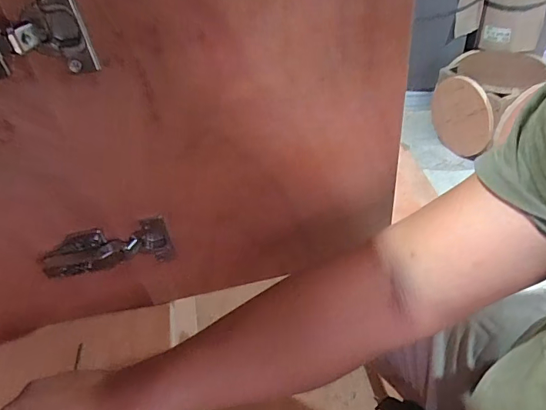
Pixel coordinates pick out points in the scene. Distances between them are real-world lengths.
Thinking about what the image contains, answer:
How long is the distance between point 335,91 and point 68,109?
211 mm

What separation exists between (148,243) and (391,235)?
24.9cm

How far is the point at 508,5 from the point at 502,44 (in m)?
0.154

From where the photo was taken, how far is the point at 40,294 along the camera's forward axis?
1.583 ft

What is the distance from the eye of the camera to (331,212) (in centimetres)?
46.3

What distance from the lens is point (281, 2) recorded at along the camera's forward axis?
12.07 inches

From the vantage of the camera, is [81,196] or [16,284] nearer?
[81,196]

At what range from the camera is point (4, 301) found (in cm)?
48.0

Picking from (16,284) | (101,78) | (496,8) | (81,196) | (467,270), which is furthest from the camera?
(496,8)

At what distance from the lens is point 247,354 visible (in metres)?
0.348

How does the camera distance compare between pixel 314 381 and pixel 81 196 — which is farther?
pixel 81 196

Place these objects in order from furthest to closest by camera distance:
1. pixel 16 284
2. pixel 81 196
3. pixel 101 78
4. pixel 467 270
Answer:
1. pixel 16 284
2. pixel 81 196
3. pixel 101 78
4. pixel 467 270

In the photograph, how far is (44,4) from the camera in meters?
0.300

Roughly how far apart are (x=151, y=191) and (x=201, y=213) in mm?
53

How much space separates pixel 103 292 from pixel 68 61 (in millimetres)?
263

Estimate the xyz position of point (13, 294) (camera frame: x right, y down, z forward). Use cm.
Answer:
(-27.3, 9.5, 47.6)

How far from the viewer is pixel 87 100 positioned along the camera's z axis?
1.134ft

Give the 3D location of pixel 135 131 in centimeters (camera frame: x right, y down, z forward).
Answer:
(-11.1, -6.0, 36.7)

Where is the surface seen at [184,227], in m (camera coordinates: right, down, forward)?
(-0.087, 0.023, 0.444)

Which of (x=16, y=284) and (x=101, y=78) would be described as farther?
(x=16, y=284)

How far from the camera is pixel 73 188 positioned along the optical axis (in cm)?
39.1

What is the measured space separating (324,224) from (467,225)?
0.201 meters

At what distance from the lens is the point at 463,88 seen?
1410 millimetres
